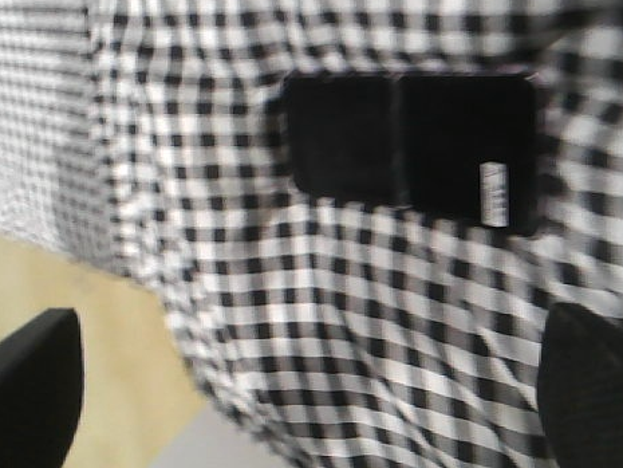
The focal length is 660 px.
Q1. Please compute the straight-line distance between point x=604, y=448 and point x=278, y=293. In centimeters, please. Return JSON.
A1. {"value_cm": 31.4}

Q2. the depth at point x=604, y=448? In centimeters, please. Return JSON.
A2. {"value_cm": 10.0}

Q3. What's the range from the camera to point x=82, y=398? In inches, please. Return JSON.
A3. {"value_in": 4.6}

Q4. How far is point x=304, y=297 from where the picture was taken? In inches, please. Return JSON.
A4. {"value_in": 15.6}

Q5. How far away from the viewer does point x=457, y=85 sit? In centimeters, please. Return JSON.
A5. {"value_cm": 30.9}

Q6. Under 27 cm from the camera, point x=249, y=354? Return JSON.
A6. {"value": false}

